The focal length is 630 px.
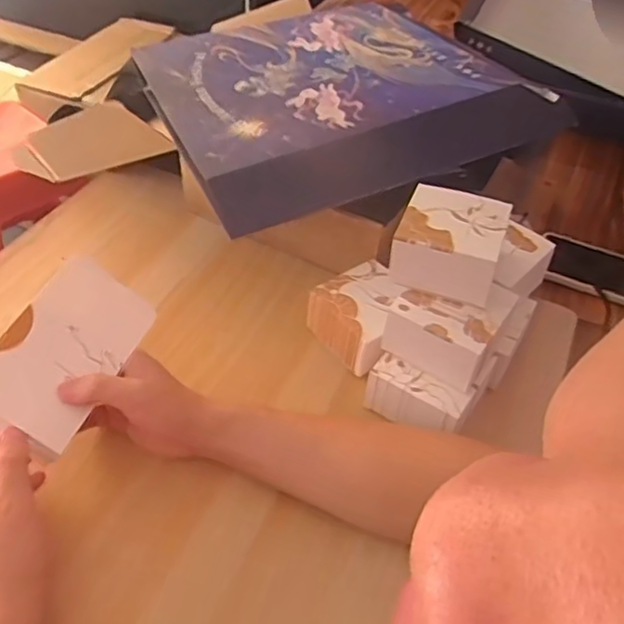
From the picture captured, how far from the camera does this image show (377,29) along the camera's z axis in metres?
0.82

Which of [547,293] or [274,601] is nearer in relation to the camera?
[274,601]

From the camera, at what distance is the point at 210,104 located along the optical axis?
71.8cm

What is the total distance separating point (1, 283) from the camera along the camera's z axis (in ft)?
2.17

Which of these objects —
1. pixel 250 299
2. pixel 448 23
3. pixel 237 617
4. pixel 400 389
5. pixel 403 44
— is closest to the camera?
pixel 237 617

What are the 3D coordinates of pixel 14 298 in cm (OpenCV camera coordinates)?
(-30.2, -1.4, 64.4)

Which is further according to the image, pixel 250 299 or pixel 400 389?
pixel 250 299

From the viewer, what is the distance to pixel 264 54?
31.76 inches

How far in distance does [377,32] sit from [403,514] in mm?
622

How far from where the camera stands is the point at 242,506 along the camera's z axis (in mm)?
510

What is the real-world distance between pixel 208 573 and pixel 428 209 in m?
0.34

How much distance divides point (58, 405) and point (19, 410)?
0.089 feet

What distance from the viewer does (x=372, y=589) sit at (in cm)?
47.7

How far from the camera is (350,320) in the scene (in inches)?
23.00

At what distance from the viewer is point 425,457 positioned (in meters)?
0.48

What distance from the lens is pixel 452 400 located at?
527mm

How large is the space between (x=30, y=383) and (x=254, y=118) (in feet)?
1.21

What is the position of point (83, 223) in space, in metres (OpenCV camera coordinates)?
(-0.267, -0.104, 0.740)

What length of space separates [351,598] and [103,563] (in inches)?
7.68

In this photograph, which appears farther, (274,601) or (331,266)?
(331,266)

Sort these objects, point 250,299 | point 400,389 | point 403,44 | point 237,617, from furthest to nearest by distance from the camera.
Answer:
point 403,44
point 250,299
point 400,389
point 237,617

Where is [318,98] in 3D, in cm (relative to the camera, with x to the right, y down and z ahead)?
(0.7, -23.2, 69.1)

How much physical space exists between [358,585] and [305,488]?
8.2cm
